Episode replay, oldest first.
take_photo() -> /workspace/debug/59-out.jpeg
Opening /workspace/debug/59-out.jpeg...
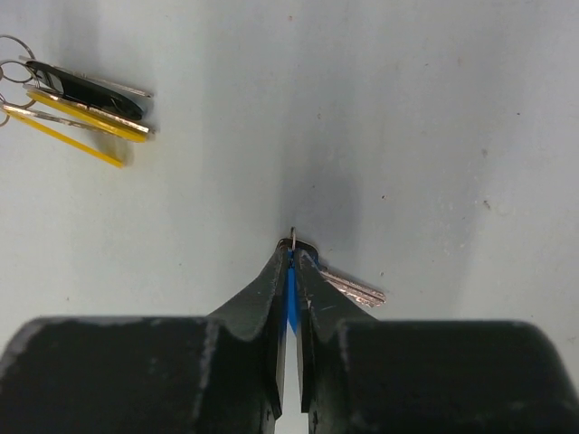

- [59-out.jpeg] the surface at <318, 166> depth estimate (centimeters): 15
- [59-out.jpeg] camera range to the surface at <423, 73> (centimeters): 14
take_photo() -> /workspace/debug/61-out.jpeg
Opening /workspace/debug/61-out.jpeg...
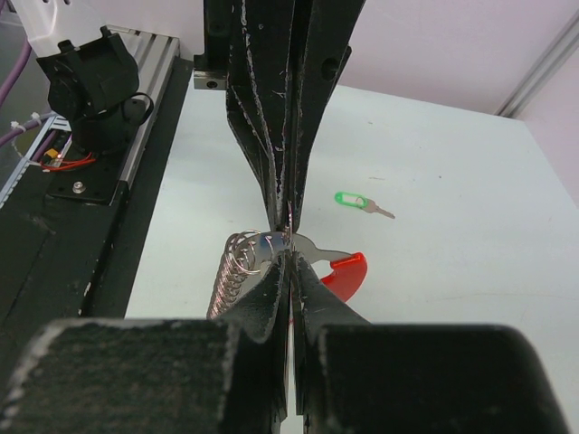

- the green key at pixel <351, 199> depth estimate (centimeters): 52
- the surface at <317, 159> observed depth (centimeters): 56
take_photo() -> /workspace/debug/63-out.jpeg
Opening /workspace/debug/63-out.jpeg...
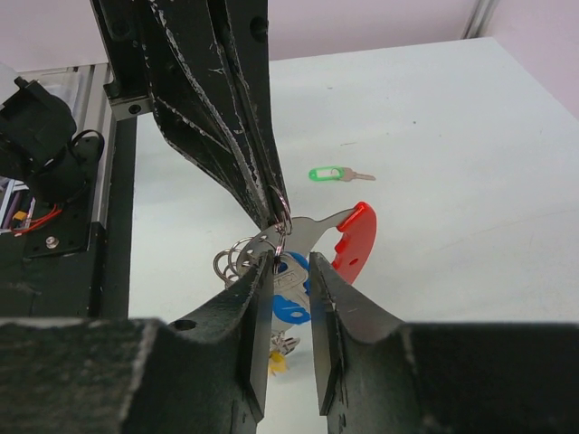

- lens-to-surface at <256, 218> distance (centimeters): 17
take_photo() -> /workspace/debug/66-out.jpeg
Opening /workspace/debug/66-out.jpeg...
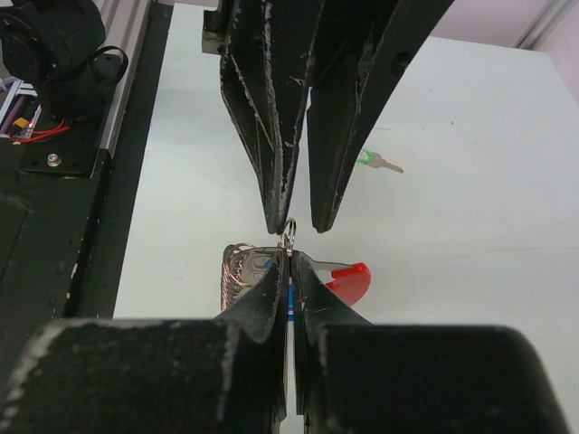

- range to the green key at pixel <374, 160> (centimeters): 47
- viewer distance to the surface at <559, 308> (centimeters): 41
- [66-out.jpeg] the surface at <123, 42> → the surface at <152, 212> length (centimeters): 29
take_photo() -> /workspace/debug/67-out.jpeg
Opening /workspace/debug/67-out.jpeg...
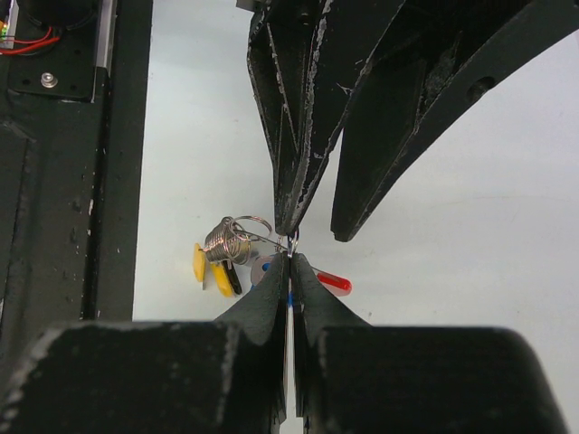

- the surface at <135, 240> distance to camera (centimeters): 35
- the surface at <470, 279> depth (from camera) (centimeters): 45
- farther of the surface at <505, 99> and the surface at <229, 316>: surface at <505, 99>
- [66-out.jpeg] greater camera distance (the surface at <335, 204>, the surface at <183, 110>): surface at <183, 110>
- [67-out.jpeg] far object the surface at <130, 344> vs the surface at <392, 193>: surface at <392, 193>
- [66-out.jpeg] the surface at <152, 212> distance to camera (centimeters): 39
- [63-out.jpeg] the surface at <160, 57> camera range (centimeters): 16
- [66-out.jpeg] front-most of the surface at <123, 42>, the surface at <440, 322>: surface at <440, 322>
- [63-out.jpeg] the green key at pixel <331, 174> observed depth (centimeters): 50
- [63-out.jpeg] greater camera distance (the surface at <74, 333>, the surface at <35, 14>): surface at <35, 14>
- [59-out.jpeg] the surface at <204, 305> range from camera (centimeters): 17
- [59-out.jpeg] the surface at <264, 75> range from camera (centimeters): 15
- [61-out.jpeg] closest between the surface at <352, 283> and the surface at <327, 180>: surface at <352, 283>
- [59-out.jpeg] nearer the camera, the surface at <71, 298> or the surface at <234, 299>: surface at <234, 299>
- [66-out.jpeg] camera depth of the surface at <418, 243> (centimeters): 42
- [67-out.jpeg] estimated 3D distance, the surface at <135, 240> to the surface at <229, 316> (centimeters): 30
